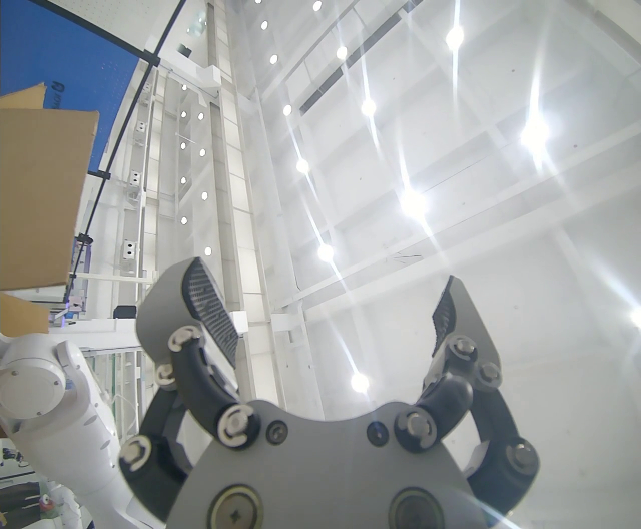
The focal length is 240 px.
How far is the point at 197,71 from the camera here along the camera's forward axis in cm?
605.9

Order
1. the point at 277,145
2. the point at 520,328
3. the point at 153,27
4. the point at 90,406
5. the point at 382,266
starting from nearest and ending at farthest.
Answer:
1. the point at 90,406
2. the point at 153,27
3. the point at 520,328
4. the point at 382,266
5. the point at 277,145

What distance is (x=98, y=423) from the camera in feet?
1.036

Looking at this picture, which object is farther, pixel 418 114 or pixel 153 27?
pixel 418 114

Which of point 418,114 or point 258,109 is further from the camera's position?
point 258,109

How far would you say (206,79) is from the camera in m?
6.122

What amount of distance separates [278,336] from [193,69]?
723.1cm

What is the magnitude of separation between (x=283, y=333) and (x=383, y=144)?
172.53 inches

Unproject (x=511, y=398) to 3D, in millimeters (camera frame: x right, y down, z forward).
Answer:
(2656, 1945, 3298)

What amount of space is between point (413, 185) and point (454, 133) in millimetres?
984

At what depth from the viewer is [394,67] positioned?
13.897 ft

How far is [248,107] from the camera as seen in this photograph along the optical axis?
638.2cm

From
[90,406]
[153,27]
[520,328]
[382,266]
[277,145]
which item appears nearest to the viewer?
[90,406]

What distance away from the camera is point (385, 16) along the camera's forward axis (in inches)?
168.50

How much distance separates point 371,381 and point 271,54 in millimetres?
8192

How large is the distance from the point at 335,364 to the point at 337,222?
2.789 meters

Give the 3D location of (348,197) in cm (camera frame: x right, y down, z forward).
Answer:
(41.2, -131.6, 468.4)

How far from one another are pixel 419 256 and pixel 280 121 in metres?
4.733

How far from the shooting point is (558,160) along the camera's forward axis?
10.047 feet

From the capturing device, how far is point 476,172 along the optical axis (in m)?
3.569

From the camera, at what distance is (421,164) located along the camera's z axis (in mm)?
3960

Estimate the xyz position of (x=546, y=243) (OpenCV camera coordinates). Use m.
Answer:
(3.024, -0.283, 3.157)
